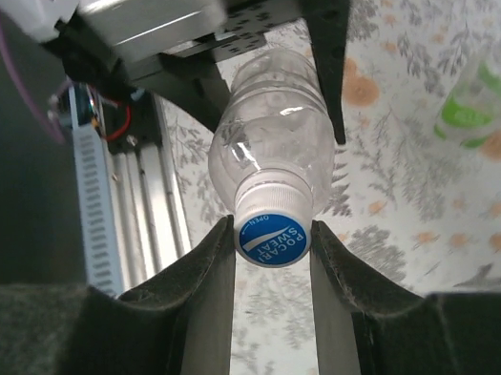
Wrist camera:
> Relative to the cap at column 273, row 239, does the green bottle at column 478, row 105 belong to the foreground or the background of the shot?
the background
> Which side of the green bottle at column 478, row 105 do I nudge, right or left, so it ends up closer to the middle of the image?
right
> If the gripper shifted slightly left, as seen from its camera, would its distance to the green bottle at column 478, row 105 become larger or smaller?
larger
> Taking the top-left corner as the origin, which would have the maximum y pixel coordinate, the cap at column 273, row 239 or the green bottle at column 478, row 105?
the cap
